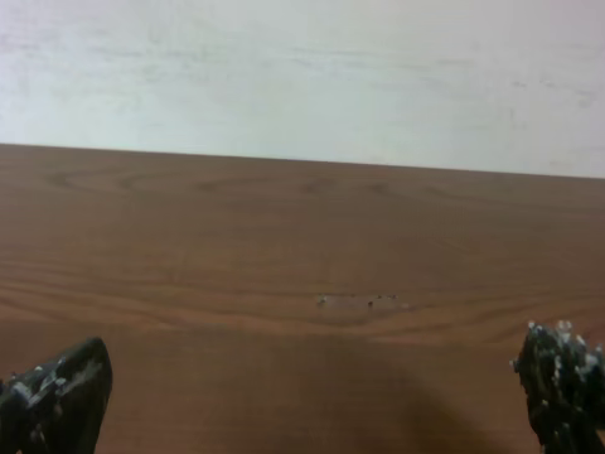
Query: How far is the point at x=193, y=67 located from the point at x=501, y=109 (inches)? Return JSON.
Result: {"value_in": 16.9}
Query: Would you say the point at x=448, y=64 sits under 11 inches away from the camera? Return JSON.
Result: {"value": false}
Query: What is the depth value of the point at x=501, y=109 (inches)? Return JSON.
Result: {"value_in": 22.4}
